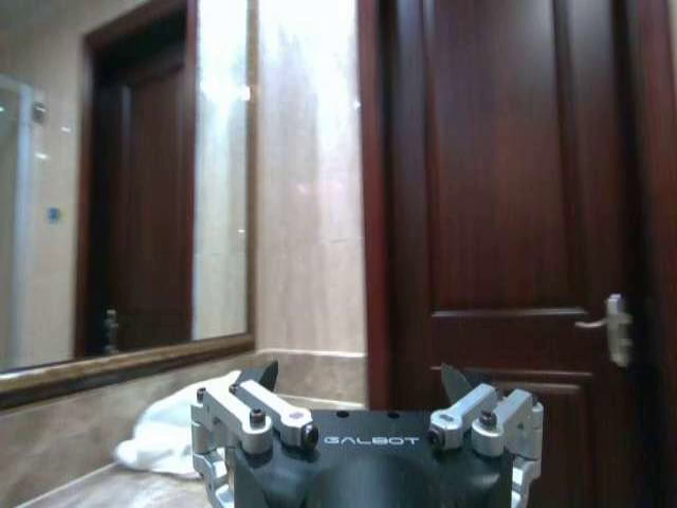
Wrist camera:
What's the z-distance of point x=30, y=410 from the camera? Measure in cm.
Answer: Approximately 57.3 cm.
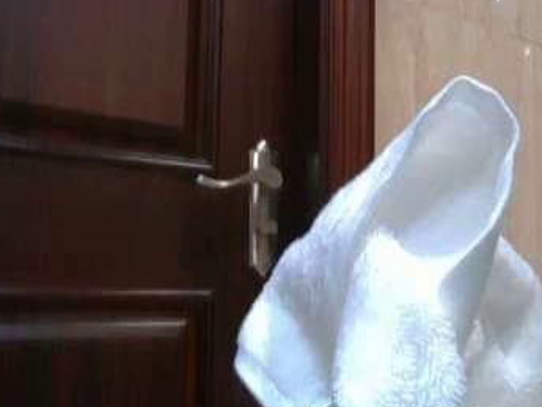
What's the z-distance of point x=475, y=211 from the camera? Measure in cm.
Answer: Approximately 21.2 cm.
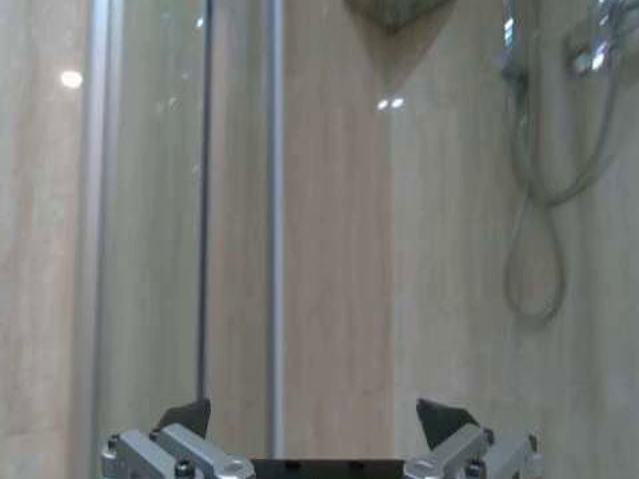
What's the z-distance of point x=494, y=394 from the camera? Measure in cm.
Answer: Approximately 102.8 cm.
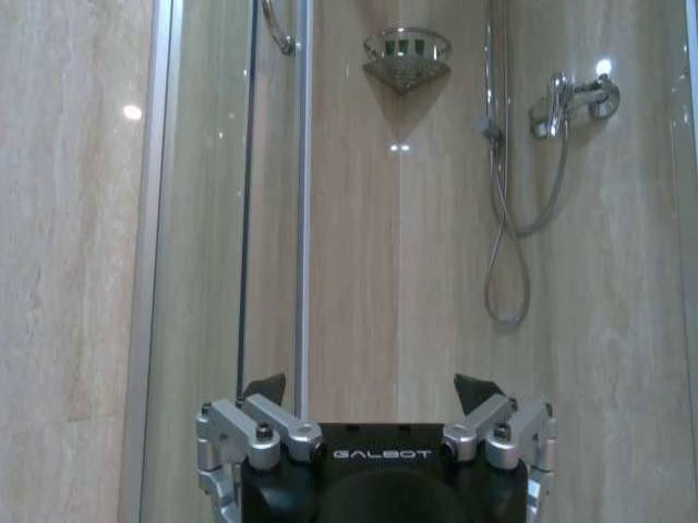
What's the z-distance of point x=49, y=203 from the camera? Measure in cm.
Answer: Approximately 61.2 cm.
